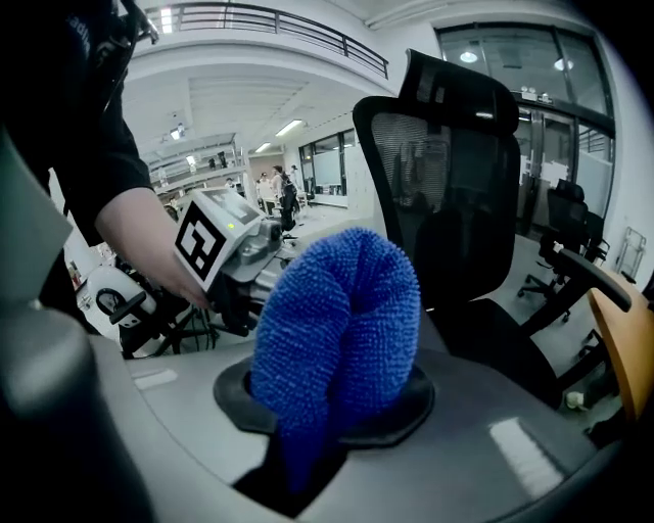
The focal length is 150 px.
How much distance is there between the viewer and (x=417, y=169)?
0.291 meters

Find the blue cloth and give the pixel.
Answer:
(337, 317)

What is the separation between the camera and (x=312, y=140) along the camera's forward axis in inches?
190.44

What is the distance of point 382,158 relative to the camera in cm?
28.9

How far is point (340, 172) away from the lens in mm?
4688

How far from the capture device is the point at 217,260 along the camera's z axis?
0.114 meters

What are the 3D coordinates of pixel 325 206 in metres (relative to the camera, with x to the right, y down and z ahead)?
(-0.076, -1.853, 5.627)

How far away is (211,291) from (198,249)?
0.138ft

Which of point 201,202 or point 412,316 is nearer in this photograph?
point 412,316

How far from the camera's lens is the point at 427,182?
296 mm

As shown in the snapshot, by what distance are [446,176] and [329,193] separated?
5.612 m

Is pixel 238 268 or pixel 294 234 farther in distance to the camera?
pixel 294 234

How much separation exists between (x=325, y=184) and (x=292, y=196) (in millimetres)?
3433

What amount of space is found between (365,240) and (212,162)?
6.973 ft

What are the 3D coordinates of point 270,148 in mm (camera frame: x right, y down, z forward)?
(-2234, -4216, 5138)

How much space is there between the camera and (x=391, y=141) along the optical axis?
275 mm

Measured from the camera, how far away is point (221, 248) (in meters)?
0.111
